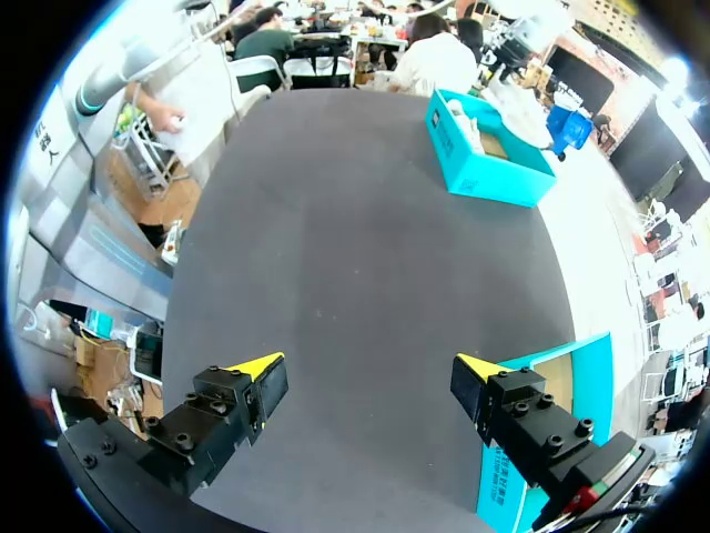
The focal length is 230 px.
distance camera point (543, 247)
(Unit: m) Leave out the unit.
0.518
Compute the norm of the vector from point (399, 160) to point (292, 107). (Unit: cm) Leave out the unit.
47.2
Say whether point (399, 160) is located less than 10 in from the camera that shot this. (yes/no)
No
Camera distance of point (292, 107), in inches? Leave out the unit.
25.6
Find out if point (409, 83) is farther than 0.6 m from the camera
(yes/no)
Yes
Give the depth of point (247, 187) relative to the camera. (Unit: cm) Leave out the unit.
49.1
